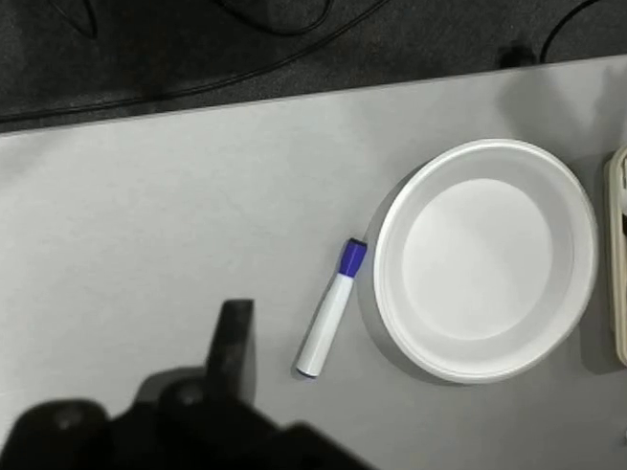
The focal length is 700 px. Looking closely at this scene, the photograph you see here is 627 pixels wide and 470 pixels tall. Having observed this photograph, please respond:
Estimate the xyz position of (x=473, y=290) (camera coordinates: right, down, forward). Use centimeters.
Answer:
(15.2, 5.3, 66.8)

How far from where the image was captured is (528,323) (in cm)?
68.2

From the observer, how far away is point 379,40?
1.355 meters

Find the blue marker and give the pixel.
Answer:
(331, 307)

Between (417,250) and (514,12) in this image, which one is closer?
(417,250)

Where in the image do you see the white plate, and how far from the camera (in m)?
(484, 258), 0.665 m

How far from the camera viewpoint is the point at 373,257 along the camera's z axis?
2.069 ft

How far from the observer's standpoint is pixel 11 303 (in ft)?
1.850

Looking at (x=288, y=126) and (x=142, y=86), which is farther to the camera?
(x=142, y=86)

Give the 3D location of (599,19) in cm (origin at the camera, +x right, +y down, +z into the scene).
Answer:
(58.9, -44.4, 145.3)

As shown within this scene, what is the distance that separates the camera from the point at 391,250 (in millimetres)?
630

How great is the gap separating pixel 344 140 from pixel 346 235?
3.34 inches

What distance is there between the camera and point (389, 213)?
61.8 centimetres

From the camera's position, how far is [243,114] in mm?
585

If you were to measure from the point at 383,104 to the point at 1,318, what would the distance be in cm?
36.4

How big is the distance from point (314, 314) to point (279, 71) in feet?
2.572

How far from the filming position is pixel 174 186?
0.581 metres

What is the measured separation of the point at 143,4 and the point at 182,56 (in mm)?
110

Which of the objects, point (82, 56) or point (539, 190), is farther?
point (82, 56)
